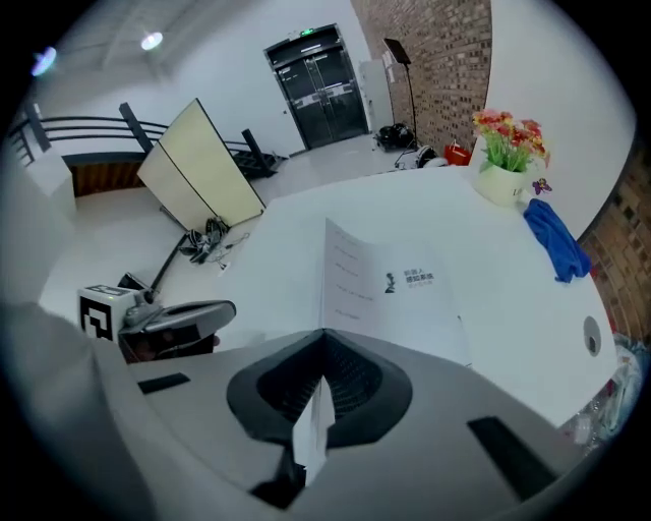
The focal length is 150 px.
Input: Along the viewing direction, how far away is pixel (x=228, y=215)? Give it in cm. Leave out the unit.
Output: 223.5
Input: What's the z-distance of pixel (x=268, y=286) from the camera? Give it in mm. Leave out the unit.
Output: 278
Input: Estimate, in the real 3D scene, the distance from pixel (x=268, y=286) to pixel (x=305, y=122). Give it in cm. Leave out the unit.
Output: 520.8
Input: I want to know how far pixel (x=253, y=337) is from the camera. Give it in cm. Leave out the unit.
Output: 22.0
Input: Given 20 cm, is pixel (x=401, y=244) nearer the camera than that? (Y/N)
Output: N.
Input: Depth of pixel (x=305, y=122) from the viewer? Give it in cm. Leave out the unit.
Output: 361.1
